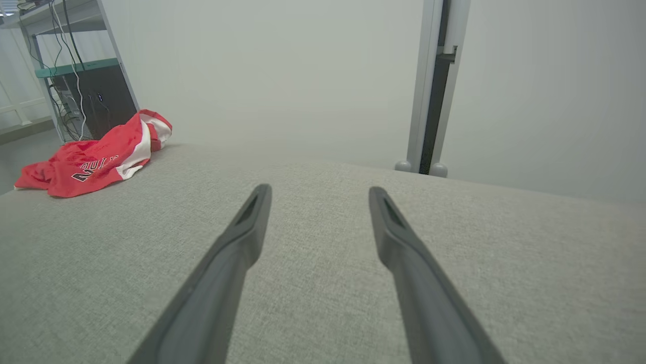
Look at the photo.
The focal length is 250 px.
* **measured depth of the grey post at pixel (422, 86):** 0.53 meters.
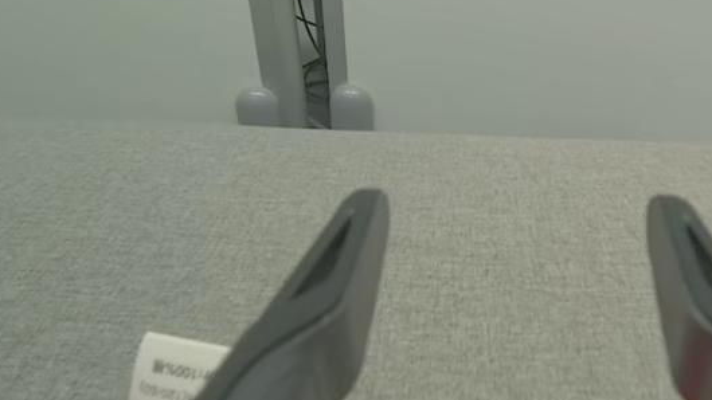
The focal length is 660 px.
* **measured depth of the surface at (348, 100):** 0.62 meters.
